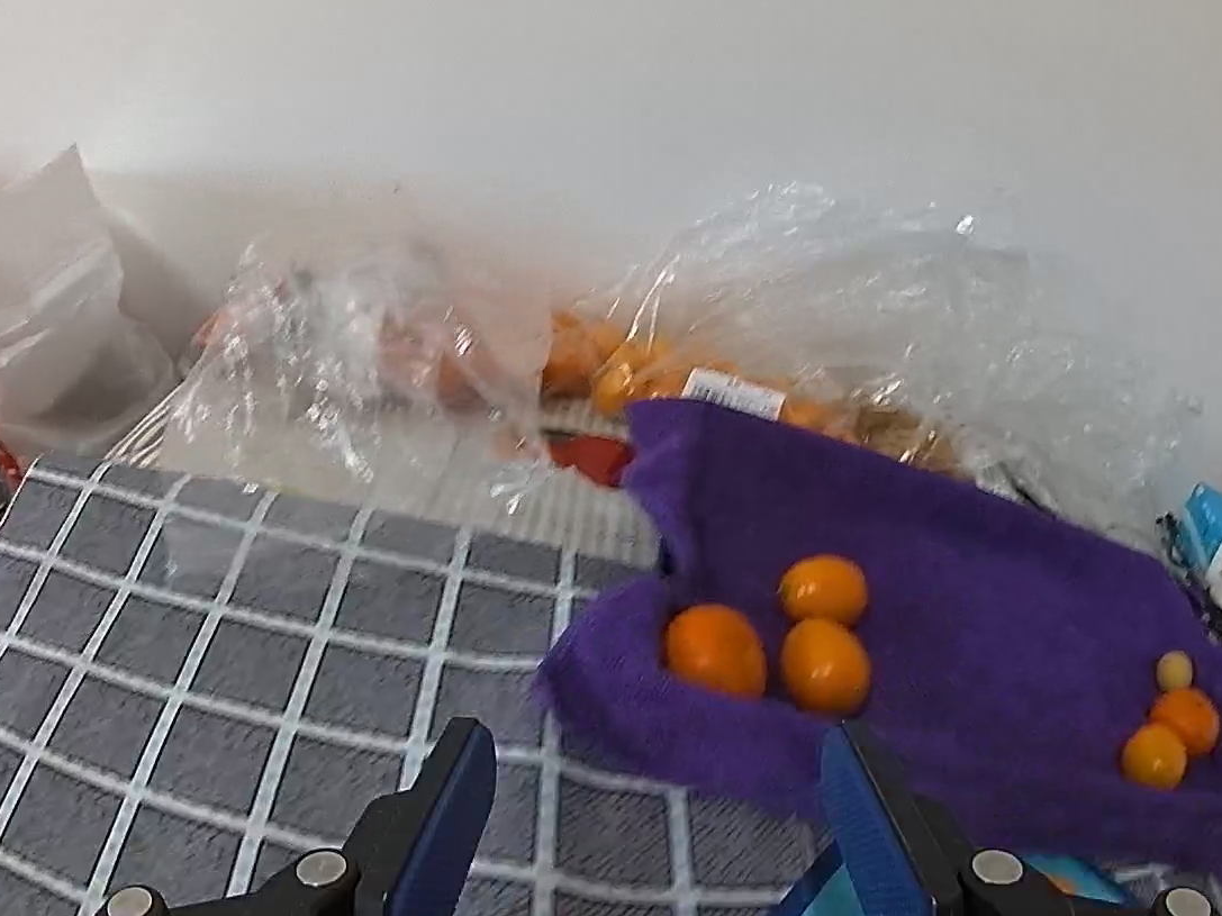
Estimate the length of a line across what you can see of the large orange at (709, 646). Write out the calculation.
Physical span ≈ 3.5 cm
Edge pixels: (663, 637), (766, 657)
Span in pixels = √((766 - 663)² + (657 - 637)²) = 105 px
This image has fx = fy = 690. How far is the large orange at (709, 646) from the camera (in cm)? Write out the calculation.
Depth = focal length × physical span / span in pixels = 690 × 3.5 / 105 = 23.0 cm
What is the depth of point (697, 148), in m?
0.397
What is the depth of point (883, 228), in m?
0.357
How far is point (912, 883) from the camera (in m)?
0.073
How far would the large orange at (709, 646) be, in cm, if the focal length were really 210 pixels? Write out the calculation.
Depth = focal length × physical span / span in pixels = 210 × 3.5 / 105 = 7.0 cm
